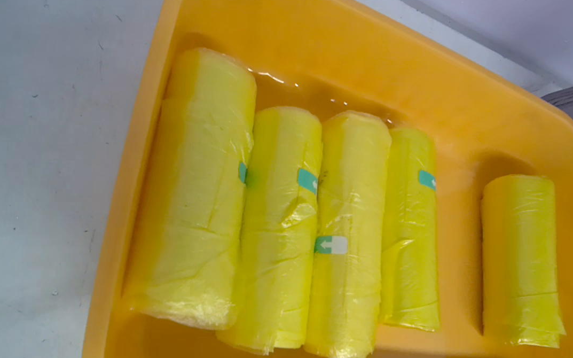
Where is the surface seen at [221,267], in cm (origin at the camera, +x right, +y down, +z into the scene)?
(-3.3, 4.1, 17.3)

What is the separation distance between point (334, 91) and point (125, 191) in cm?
18.4

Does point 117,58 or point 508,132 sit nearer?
point 117,58

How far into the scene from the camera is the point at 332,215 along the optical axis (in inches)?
8.36

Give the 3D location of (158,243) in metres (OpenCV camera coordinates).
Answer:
(-0.060, 0.029, 0.164)

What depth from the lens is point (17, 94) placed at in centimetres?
20.2

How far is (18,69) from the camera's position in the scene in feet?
0.677

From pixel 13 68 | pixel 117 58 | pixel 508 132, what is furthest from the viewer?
pixel 508 132

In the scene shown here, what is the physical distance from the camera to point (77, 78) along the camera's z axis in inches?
8.60

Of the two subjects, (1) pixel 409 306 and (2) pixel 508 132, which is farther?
(2) pixel 508 132

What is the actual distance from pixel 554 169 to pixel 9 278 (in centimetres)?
40.4

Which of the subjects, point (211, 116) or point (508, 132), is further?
point (508, 132)

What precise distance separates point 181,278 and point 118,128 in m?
0.108

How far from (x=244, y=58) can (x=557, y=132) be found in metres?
0.258

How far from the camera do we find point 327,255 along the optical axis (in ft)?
0.676

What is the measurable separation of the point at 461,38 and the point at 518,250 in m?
0.209

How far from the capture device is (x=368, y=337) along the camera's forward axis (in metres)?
0.199

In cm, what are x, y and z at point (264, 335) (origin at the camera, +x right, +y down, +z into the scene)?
(-1.2, 7.3, 17.2)

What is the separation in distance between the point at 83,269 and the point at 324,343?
0.458ft

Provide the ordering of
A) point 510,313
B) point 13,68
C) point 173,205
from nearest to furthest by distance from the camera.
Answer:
point 173,205, point 13,68, point 510,313

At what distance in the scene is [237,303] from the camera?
0.179 meters

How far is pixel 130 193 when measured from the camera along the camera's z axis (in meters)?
0.147

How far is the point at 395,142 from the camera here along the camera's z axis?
0.820ft
